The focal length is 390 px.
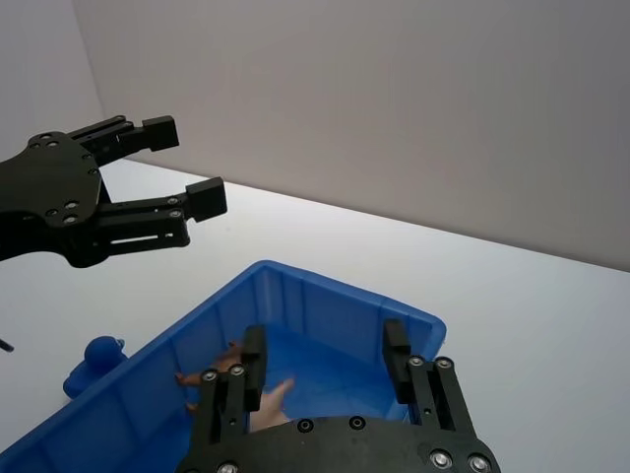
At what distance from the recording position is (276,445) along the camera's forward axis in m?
0.098

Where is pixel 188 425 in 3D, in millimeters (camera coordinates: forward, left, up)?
(288, 93, -141)

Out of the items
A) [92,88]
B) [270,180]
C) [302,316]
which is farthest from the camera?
[92,88]

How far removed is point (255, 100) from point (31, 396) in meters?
0.471

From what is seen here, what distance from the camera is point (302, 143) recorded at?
601 millimetres

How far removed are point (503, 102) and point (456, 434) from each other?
0.440 meters

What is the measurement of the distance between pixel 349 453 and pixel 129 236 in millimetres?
138

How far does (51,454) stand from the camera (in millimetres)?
220

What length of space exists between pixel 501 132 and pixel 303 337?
0.333m

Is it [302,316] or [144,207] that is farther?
[302,316]

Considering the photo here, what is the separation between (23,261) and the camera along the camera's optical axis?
0.498m

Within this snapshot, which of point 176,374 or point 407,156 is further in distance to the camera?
point 407,156

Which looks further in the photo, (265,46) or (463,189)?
(265,46)

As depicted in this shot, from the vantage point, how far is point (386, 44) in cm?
47.8

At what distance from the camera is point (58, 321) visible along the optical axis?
40.4cm

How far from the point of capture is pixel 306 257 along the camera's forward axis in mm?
490

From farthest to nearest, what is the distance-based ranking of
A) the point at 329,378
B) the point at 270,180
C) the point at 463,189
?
the point at 270,180 > the point at 463,189 > the point at 329,378

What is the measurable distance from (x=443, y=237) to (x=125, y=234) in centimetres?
43.2

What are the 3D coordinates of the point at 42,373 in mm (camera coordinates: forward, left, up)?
(347, 244, -124)

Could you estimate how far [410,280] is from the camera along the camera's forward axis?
1.468 ft

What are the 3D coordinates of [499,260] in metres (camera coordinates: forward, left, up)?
(0.474, -0.229, -0.029)

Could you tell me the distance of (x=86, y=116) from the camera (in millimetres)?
750

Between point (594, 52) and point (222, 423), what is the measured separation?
475mm
